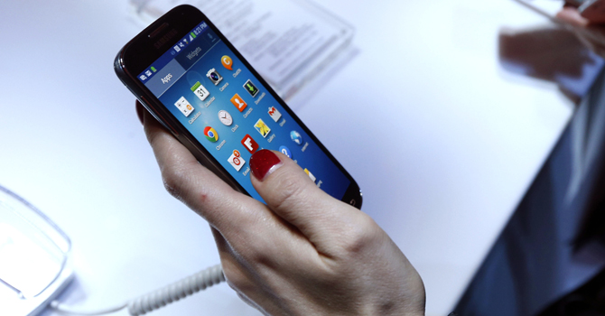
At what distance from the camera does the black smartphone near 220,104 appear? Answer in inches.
Depth: 9.3 in.
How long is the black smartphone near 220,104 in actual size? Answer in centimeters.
I'd guess 13.9 cm.
